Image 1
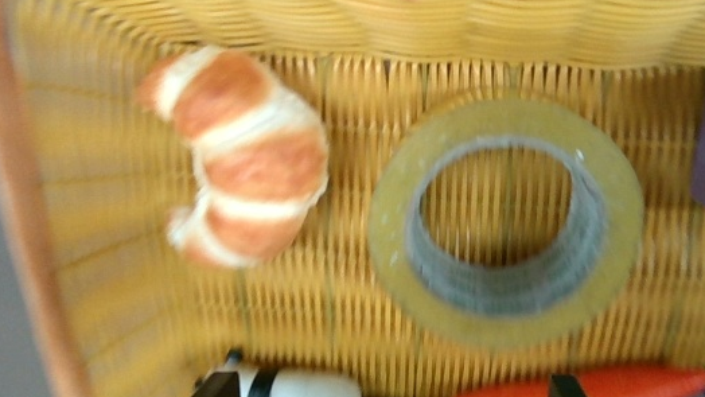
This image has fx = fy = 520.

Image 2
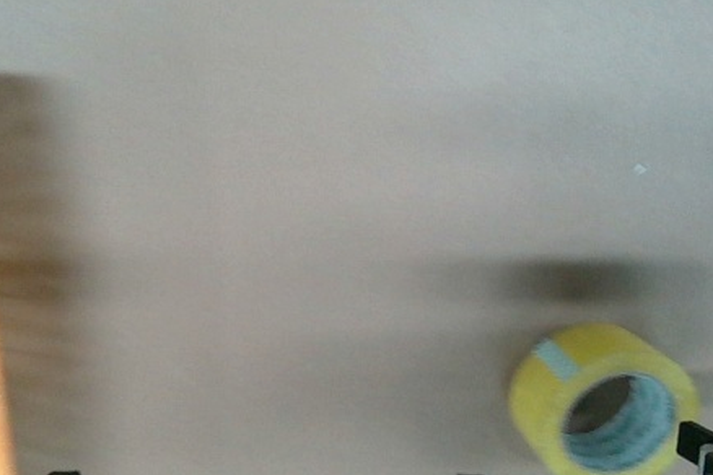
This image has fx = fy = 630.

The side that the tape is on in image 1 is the right.
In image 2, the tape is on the right.
